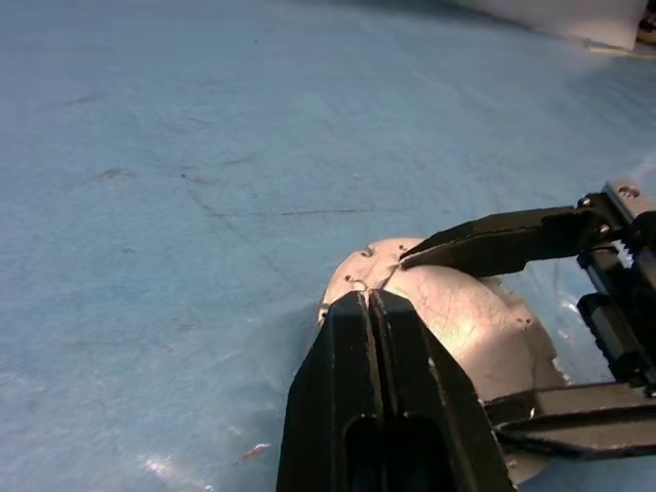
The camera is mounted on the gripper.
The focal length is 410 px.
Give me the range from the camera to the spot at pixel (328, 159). 27.3 centimetres
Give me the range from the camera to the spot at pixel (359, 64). 41.0 centimetres
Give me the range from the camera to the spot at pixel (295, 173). 25.4 centimetres
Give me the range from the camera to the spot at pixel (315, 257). 21.0 centimetres
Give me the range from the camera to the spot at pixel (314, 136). 28.9 centimetres
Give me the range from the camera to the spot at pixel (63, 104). 23.4 centimetres
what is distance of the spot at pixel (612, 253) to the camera 15.4 centimetres
